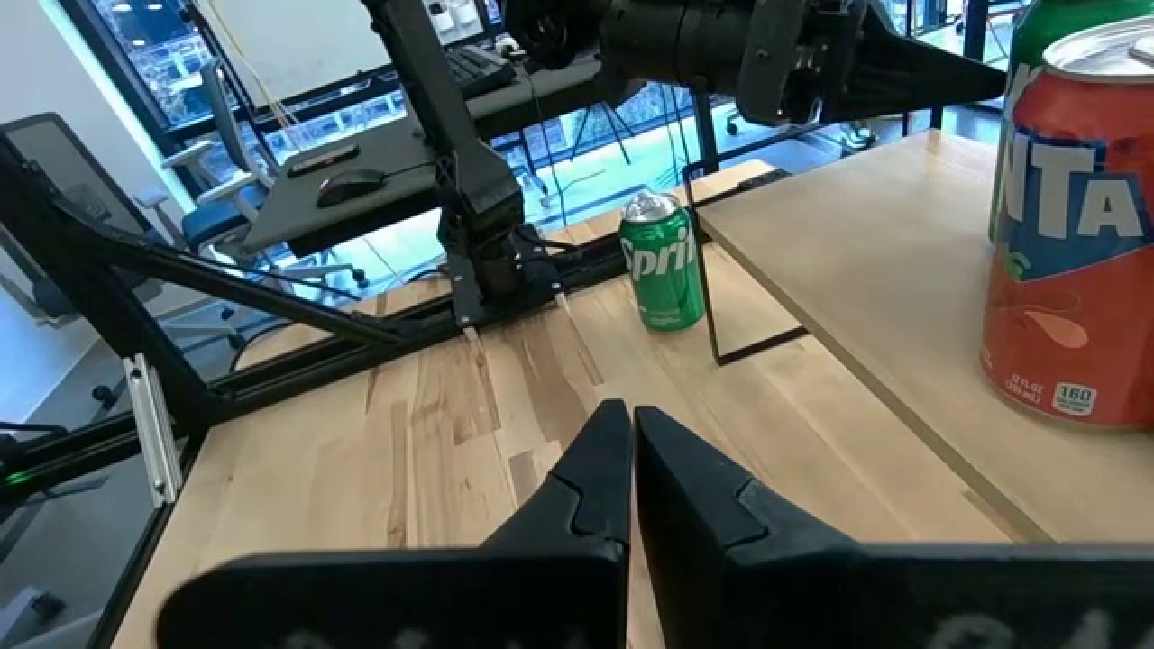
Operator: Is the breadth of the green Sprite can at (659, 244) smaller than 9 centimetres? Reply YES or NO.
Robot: YES
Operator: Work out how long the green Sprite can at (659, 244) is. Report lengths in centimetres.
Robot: ~13.2 centimetres
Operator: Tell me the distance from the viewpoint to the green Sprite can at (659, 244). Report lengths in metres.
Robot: ~0.504 metres
